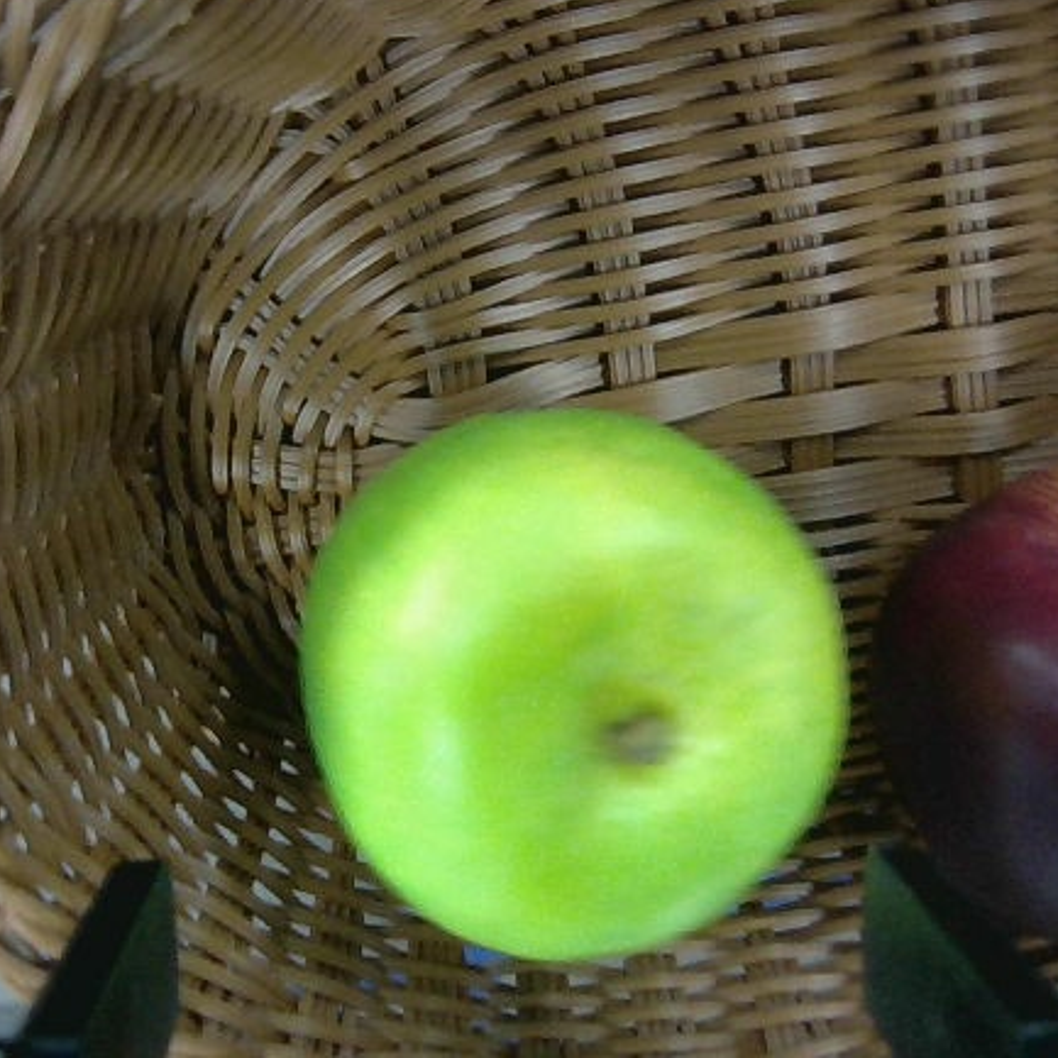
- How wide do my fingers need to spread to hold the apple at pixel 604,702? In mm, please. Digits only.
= 83
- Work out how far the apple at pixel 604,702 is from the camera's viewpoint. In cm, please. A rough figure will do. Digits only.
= 16
